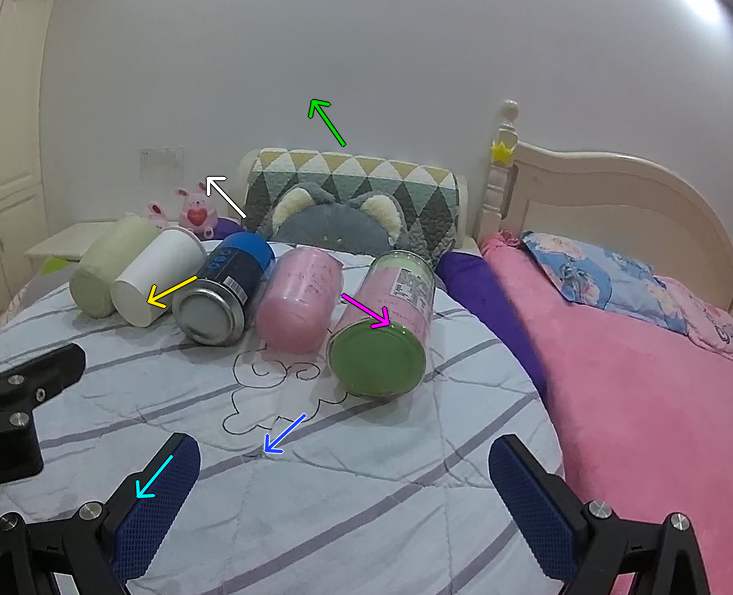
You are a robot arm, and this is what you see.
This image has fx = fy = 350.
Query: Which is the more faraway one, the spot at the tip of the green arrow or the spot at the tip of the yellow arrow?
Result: The spot at the tip of the green arrow.
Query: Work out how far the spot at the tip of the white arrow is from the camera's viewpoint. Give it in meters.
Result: ~1.201 meters.
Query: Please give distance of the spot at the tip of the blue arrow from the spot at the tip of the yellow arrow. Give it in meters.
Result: ~0.167 meters.
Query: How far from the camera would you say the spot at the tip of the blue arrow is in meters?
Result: ~0.180 meters.
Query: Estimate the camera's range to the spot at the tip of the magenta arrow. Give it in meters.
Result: ~0.208 meters.
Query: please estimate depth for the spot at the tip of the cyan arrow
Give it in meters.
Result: ~0.061 meters.
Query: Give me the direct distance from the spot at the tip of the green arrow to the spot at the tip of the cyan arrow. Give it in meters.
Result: ~1.232 meters.
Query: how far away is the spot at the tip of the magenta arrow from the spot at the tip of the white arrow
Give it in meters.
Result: ~1.271 meters.
